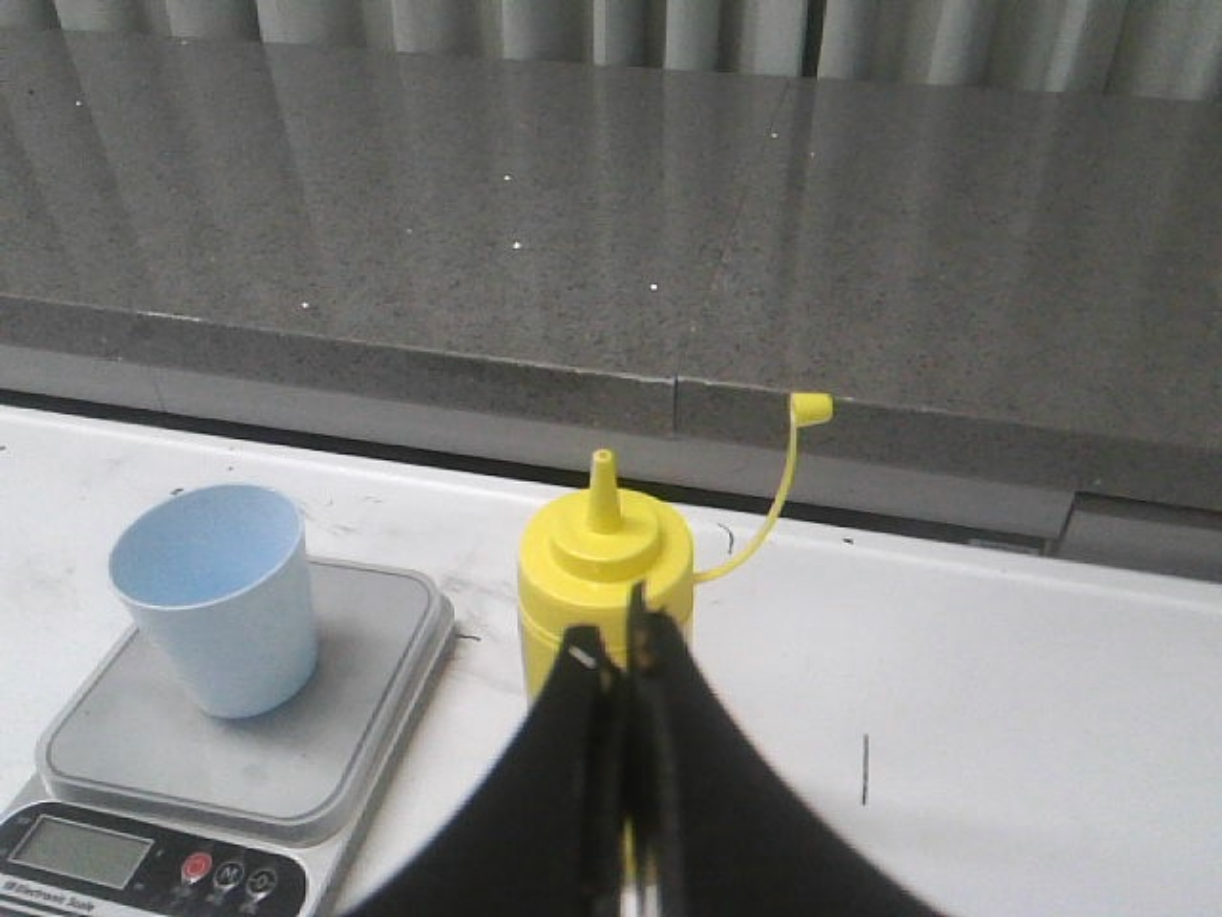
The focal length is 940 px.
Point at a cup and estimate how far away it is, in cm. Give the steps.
Pixel: (210, 572)
Edge pixels: (198, 490), (228, 717)
Size in the image = sqrt((228 - 198)**2 + (717 - 490)**2) = 229 px
True size ~ 9.8 cm
Depth = focal length * true size / size in the image = 940 * 9.8 / 229 = 40.2 cm
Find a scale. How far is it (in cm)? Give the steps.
Pixel: (159, 807)
Edge pixels: (42, 738), (405, 738)
Size in the image = 405 - 42 = 363 px
True size ~ 15.4 cm
Depth = focal length * true size / size in the image = 940 * 15.4 / 363 = 39.9 cm
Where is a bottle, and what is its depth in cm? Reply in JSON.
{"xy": [604, 539], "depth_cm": 30.7}
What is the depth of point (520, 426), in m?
0.59
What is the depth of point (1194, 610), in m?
0.52
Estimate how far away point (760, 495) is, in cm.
58.2
